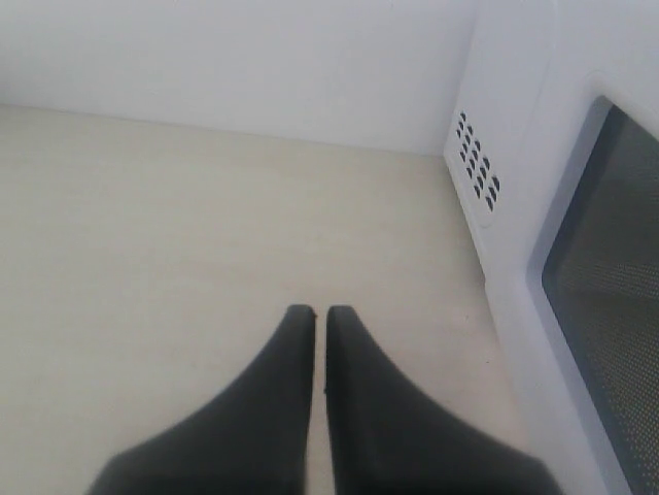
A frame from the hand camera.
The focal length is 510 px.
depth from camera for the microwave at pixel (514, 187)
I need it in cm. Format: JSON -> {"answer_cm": 39.8}
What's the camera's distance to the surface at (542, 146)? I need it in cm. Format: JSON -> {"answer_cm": 35.3}
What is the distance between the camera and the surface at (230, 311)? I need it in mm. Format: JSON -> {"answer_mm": 399}
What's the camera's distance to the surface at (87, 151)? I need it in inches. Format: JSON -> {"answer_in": 23.8}
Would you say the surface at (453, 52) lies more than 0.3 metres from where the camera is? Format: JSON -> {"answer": true}
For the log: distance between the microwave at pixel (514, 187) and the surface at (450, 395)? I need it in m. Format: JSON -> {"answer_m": 0.166}
